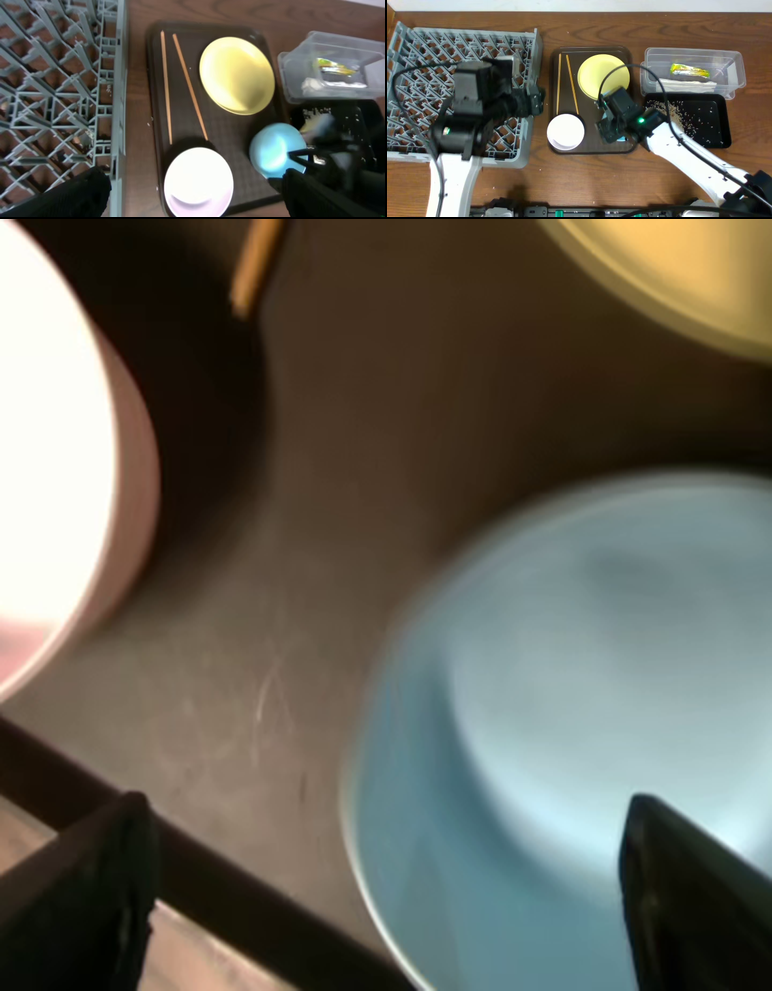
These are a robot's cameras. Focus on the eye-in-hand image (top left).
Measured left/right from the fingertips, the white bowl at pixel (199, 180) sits 9 millimetres right.
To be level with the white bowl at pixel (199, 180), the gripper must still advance 197 millimetres.
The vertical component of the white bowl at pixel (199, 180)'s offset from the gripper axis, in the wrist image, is 208 millimetres down.
